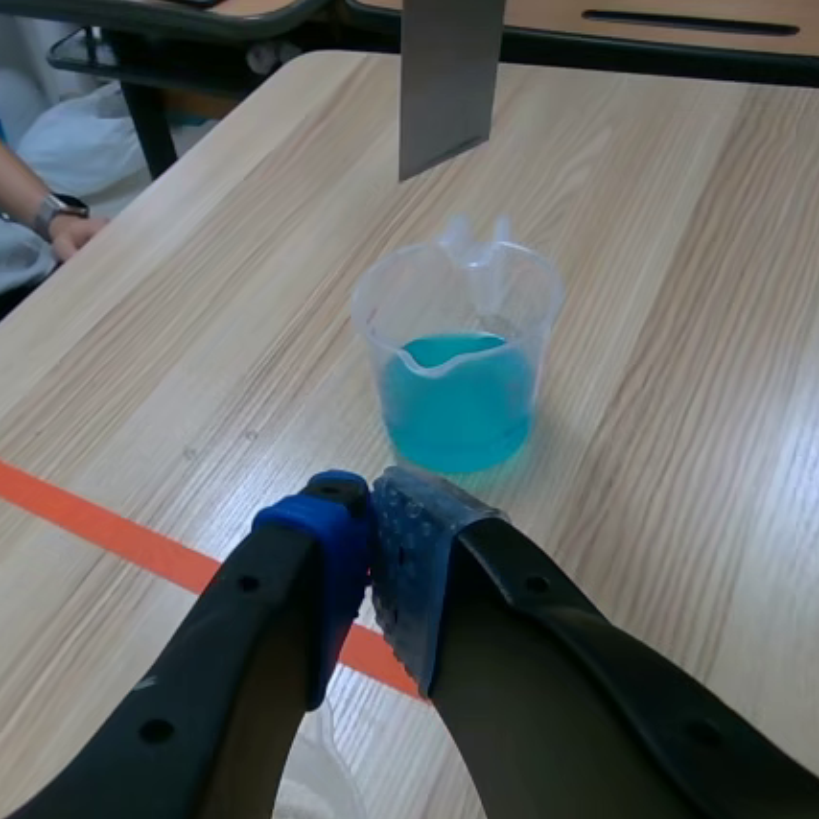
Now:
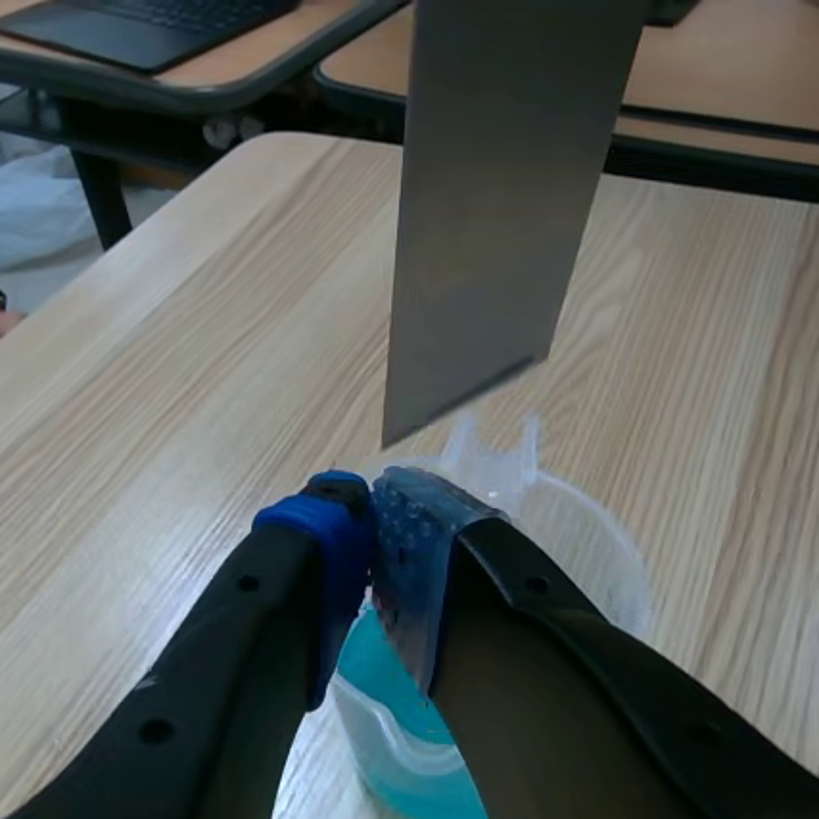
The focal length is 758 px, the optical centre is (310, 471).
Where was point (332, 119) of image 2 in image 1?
[363, 39]
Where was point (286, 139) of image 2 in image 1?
[323, 56]
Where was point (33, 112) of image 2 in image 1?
[90, 50]
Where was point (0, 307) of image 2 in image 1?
[85, 217]
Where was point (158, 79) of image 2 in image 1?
[210, 11]
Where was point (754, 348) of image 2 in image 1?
[689, 191]
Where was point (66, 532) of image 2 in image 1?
[182, 337]
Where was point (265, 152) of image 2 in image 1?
[308, 67]
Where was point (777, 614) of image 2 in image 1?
[678, 356]
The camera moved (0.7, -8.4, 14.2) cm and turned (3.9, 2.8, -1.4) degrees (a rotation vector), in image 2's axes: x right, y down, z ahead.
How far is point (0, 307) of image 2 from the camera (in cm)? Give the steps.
In image 1: (85, 217)
Lens distortion: small
Without the rotation = (85, 217) rotated by (-3.9, -2.8, 1.4) degrees = (55, 264)
Shift in x = 55 - 0 = 55 px
Pixels from centre = 55 - 310 = -255 px
Depth = (focal length * move right - pixels from centre * move ahead) / shift = (758 * 0.7 - (-255) * 14.2) / 55 = (530.6 - (-3621)) / 55 = 4151.6 / 55 = 75.5 cm
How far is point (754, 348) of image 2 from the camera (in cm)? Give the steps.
In image 1: (689, 191)
Lens distortion: small
Without the rotation = (689, 191) rotated by (-3.9, -2.8, 1.4) degrees = (642, 262)
Shift in x = 642 - 754 = -112 px
Pixels from centre = 642 - 310 = 332 px
Depth = (focal length * move right - pixels from centre * move ahead) / shift = (758 * 0.7 - 332 * 14.2) / (-112) = (530.6 - 4714.4) / (-112) = -4183.8 / (-112) = 37.4 cm
